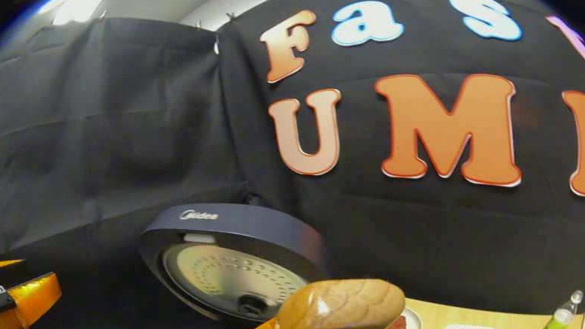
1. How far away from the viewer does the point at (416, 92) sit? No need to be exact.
roughly 550 mm
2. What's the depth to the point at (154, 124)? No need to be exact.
roughly 853 mm
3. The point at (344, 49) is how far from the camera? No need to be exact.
roughly 667 mm
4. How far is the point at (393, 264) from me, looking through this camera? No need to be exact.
roughly 626 mm
